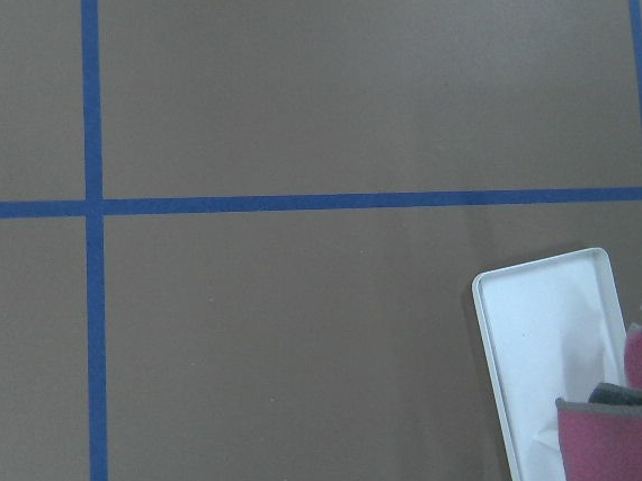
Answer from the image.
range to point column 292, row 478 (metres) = 0.33
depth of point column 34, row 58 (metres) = 0.32
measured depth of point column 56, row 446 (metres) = 0.31
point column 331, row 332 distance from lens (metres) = 0.34
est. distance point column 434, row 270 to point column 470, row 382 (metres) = 0.08
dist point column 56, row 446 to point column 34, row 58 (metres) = 0.23
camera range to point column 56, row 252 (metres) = 0.31
